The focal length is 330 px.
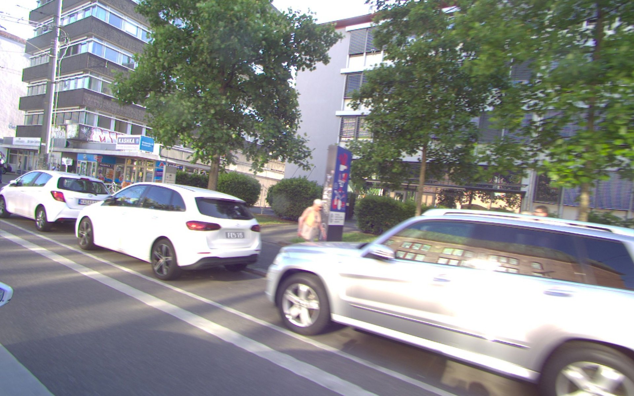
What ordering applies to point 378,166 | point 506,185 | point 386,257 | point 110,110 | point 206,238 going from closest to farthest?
point 386,257, point 206,238, point 378,166, point 506,185, point 110,110

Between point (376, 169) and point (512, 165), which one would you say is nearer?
point (512, 165)

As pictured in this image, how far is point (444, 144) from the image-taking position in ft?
36.7

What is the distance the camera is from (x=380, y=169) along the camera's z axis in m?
12.8

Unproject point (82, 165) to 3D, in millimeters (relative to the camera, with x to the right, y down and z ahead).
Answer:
(-19050, -3241, 26308)

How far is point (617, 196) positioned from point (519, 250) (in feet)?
65.5

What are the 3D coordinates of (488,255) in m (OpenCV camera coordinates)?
(1.56, 0.43, 2.98)

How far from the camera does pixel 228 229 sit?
5.55m

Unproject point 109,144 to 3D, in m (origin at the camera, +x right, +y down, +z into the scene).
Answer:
(-17.09, -4.94, 26.60)

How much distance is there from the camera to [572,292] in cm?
269

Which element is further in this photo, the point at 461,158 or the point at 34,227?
the point at 461,158

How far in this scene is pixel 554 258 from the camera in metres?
2.87

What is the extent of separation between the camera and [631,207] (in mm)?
17026

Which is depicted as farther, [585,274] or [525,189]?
[525,189]

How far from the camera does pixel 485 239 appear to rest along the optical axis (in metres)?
3.12

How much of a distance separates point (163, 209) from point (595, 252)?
18.8ft

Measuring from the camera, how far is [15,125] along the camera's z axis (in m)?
40.6

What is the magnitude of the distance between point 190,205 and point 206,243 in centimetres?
69

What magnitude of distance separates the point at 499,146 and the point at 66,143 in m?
33.0

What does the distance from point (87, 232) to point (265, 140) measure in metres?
6.59

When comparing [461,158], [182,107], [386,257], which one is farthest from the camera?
[461,158]

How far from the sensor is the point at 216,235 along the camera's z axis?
5.34m

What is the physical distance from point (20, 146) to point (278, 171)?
2620 cm
